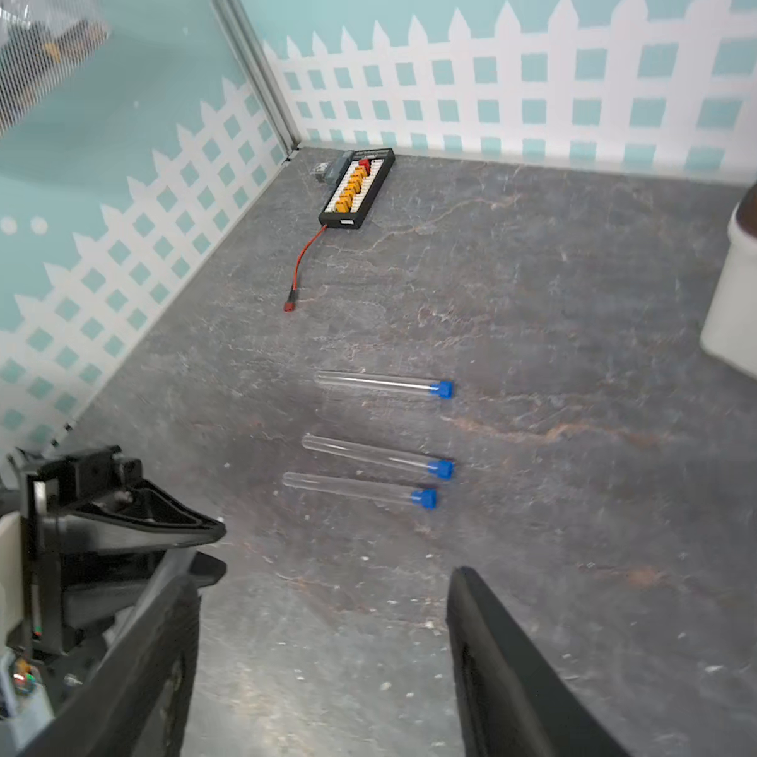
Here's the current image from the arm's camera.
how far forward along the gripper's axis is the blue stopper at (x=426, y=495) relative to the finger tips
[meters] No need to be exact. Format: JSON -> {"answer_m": 0.23}
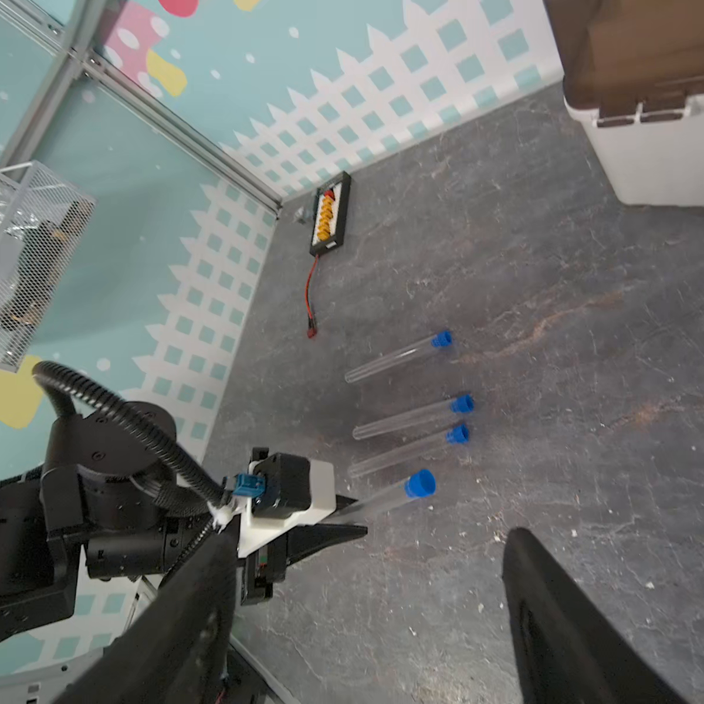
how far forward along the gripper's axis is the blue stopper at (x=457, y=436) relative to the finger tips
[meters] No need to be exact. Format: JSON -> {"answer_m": 0.26}
